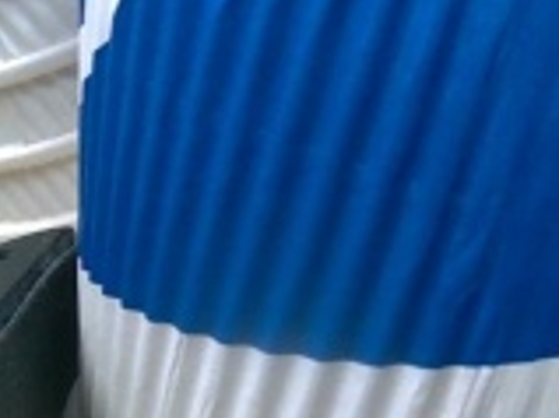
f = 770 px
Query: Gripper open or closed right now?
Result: Can't tell from this view
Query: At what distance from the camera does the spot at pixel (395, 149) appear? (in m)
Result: Approximately 0.055 meters.
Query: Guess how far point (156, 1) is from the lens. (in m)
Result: Approximately 0.061 meters.
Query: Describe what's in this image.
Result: A close-up of a ridged white surface with a large blue area across it, with a dark object at the lower left and pale ribbed material behind it.
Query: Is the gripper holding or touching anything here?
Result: I can't tell, since no gripper is clearly visible and the view is filled by a ridged surface.
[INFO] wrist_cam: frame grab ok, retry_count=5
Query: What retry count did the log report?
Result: The log reports a retry count of 5.
